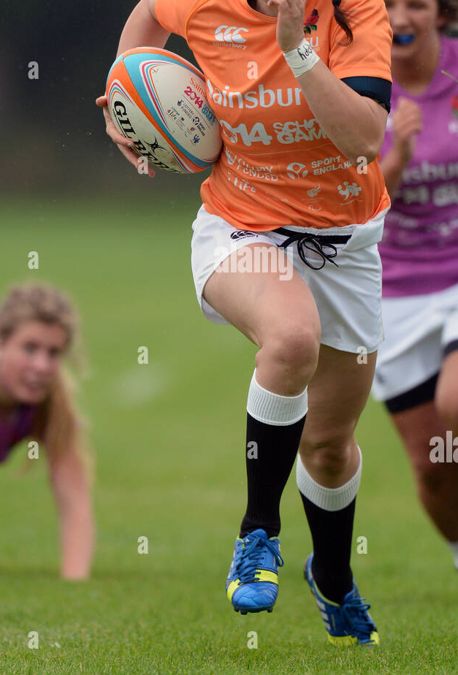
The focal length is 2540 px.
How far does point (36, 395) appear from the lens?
11726 mm

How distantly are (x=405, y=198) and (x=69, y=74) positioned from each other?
58.8ft

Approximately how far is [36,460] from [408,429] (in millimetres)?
2376

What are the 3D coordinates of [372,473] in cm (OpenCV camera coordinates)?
(109, 104, 1931)

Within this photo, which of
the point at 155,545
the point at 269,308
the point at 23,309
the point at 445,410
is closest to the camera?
the point at 269,308

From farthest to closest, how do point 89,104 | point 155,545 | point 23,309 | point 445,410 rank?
point 89,104 → point 155,545 → point 23,309 → point 445,410

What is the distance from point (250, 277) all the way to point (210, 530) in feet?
27.5

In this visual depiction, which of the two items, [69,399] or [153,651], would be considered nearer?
[153,651]

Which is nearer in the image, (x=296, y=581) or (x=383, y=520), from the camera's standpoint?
(x=296, y=581)

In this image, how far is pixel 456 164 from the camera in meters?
10.5

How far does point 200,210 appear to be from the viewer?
7929 millimetres

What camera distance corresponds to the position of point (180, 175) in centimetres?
1069

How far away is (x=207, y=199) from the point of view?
792cm

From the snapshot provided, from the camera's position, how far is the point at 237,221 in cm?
755

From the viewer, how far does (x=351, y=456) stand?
7996 mm

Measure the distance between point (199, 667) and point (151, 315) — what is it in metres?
25.9

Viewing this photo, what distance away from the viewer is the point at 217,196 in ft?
25.7

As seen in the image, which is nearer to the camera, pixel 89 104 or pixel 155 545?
pixel 155 545

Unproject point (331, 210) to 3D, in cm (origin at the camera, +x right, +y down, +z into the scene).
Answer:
(31, -38, 756)

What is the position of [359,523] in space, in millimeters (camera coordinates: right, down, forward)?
(814, 1157, 15796)

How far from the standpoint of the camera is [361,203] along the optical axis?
7655 mm

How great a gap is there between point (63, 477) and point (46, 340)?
91cm

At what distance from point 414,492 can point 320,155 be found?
36.2 feet
